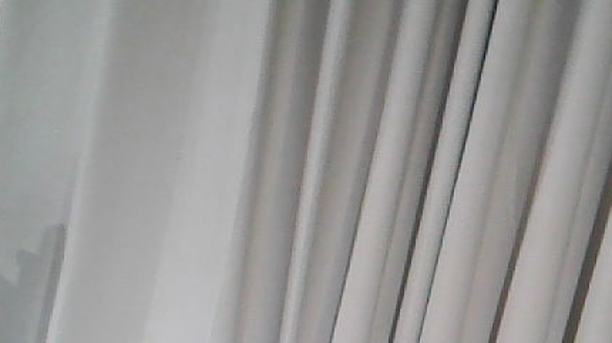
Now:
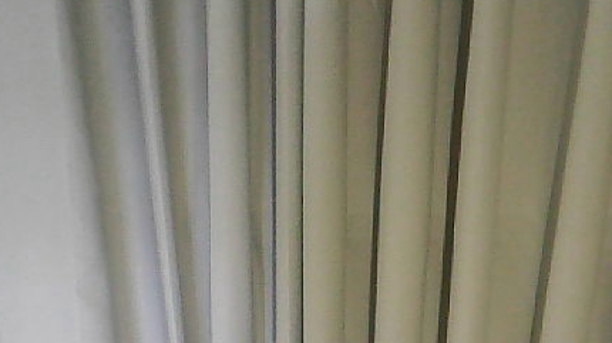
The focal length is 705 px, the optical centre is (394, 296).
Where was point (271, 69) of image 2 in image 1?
[407, 256]
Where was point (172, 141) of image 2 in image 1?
[308, 304]
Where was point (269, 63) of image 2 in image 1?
[407, 251]
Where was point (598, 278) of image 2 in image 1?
out of view
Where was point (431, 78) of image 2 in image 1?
[552, 291]
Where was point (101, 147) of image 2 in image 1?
[247, 300]
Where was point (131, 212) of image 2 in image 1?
out of view
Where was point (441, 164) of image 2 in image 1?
out of view
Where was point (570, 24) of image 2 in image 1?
out of view
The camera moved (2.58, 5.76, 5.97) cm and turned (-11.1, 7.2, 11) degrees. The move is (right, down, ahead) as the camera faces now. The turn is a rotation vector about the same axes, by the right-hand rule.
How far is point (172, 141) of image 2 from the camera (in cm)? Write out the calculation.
In image 1: (308, 304)
Lens distortion: small
With the camera's turn undone = (308, 304) rotated by (11.1, -7.2, -11) degrees = (204, 191)
Shift in y = 191 − 141 = 50 px
Pixels from centre = 191 − 296 = -105 px
Depth = (focal length × move down − pixels from centre × move ahead) / shift = (705 × 5.76 − (-105) × 5.97) / 50 = (4060.8 − (-626.85)) / 50 = 4687.65 / 50 = 93.8 cm
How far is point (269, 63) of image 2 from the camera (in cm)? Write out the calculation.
In image 1: (407, 251)
Lens distortion: small
With the camera's turn undone = (407, 251) rotated by (11.1, -7.2, -11) degrees = (295, 117)
Shift in y = 117 − 63 = 54 px
Pixels from centre = 117 − 296 = -179 px
Depth = (focal length × move down − pixels from centre × move ahead) / shift = (705 × 5.76 − (-179) × 5.97) / 54 = (4060.8 − (-1068.63)) / 54 = 5129.43 / 54 = 95.0 cm
